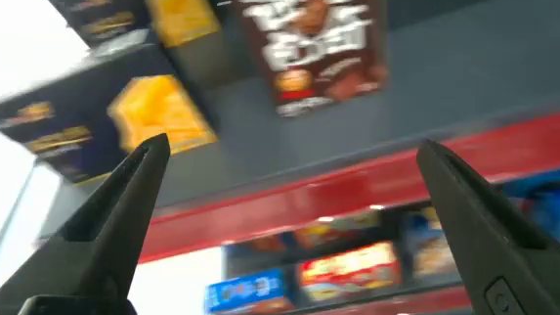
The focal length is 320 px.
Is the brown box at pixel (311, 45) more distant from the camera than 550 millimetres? no
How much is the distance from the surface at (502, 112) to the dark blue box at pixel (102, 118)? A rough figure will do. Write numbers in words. three hundred eight millimetres
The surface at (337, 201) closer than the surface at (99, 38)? yes
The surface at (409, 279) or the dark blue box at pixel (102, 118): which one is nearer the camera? the dark blue box at pixel (102, 118)
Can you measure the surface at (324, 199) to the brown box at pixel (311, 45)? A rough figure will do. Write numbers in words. one hundred fourteen millimetres
